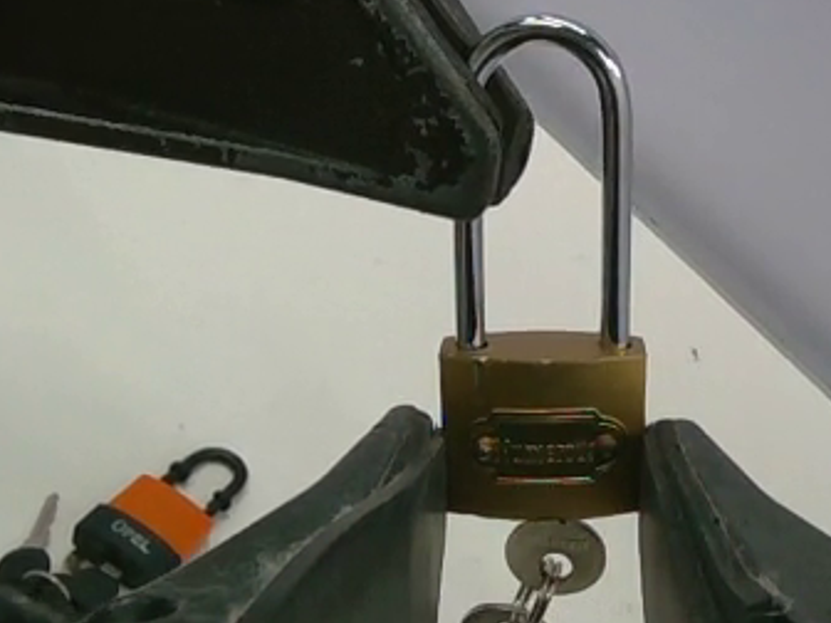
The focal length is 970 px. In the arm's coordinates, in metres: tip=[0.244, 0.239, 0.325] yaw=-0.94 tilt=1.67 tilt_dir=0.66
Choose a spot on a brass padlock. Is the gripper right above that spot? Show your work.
Brass padlock: pixel (542, 404)
Spot straight below the gripper: (543, 430)
Error right in the picture ≈ -0.004 m
Error up in the picture ≈ -0.002 m
Picture right, in the arm's axes = (cos(yaw), sin(yaw)) = (cos(-0.94), sin(-0.94)) = (0.590, -0.808)
Picture up, in the arm's axes = (-sin(yaw), cos(yaw)) = (0.808, 0.590)
Move = error right * picture right + error up * picture up = -0.004 * (0.590, -0.808) + (-0.002) * (0.808, 0.590) = (-0.004, 0.002) m
Target = tip + move = (0.244, 0.239) + (-0.004, 0.002) = (0.240, 0.241) m
Length of the move = sqrt((-0.004)^2 + 0.002^2) = 0.004 m
Lined up (within 0.02 m)? 0.004 < 0.02, so yes
